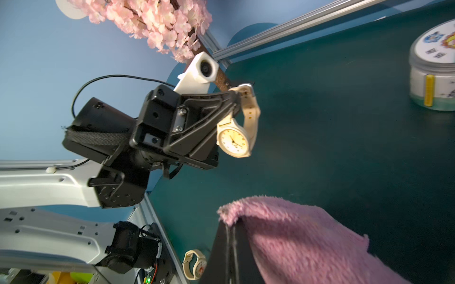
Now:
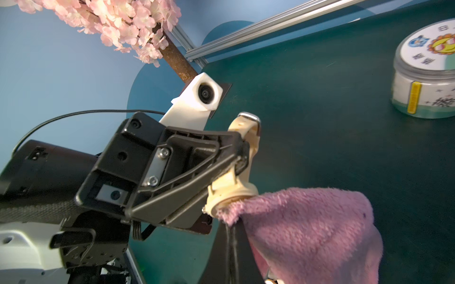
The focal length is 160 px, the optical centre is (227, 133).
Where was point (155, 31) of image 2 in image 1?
[190, 35]
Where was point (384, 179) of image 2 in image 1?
[395, 166]
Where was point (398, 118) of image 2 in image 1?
[415, 111]
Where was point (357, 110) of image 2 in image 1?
[375, 104]
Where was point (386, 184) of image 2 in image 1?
[397, 170]
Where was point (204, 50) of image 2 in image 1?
[229, 51]
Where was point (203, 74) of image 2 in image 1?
moved
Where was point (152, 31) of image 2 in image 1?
[187, 35]
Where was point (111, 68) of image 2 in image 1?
[150, 68]
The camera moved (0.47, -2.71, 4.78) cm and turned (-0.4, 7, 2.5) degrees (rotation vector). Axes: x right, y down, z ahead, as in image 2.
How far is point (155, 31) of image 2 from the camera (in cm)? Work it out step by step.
Match in image 1: (190, 35)
Lens distortion: small, but non-square pixels can throw off triangulation
Depth ~ 40.2 cm
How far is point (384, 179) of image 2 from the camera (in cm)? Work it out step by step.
Match in image 1: (395, 166)
Lens distortion: small
With the camera's turn undone = (395, 166) rotated by (0.4, -7, -2.5) degrees = (359, 155)
Parallax in x = 359 - 384 = -25 px
Pixels from centre = 359 - 227 = 132 px
Depth = (focal length * move right - pixels from centre * move ahead) / parallax = (160 * 0.47 - 132 * 4.78) / (-25) = (75.2 - 630.96) / (-25) = -555.76 / (-25) = 22.2 cm
